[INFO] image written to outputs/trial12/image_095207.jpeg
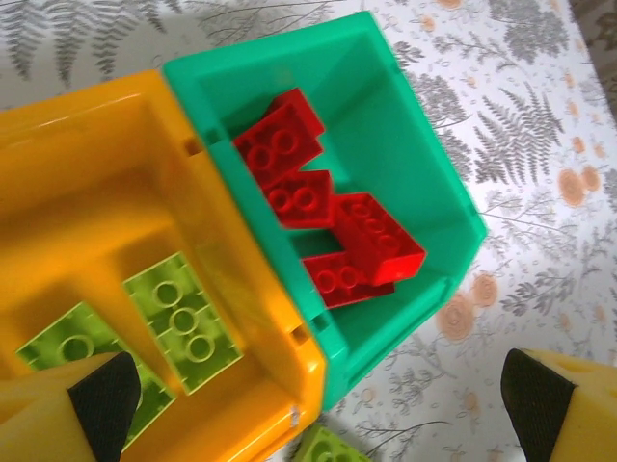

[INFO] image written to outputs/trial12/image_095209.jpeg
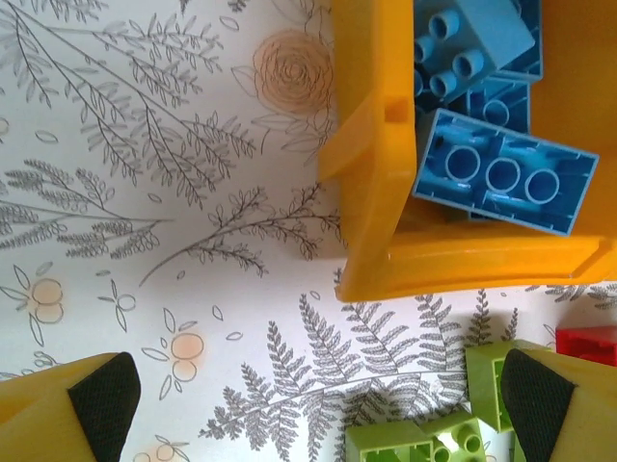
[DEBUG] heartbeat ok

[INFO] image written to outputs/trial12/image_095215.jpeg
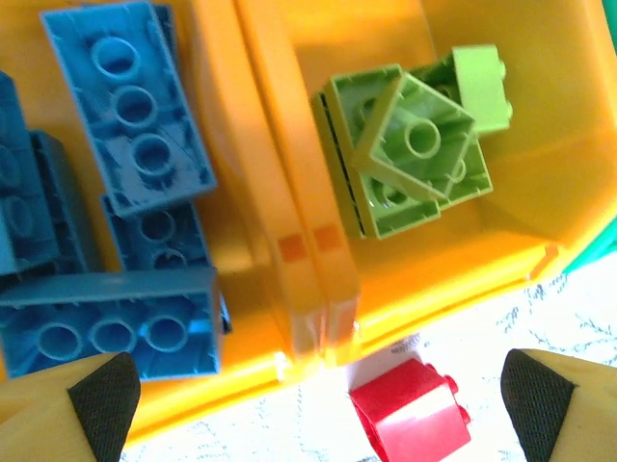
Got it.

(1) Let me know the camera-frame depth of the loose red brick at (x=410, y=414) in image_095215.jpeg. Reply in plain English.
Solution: Its depth is about 15.9 centimetres.
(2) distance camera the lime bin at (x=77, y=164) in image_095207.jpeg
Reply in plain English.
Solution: 16.8 centimetres from the camera.
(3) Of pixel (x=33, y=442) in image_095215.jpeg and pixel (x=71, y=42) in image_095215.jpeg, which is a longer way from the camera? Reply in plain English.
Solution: Looks like pixel (x=71, y=42) in image_095215.jpeg.
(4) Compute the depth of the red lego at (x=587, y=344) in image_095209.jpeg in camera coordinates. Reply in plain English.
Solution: Maybe 17.7 centimetres.
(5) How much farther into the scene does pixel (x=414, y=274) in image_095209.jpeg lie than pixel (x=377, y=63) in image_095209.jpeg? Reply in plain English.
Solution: Close to 4.2 centimetres.
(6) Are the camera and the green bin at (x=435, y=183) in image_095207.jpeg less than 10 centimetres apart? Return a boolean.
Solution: False
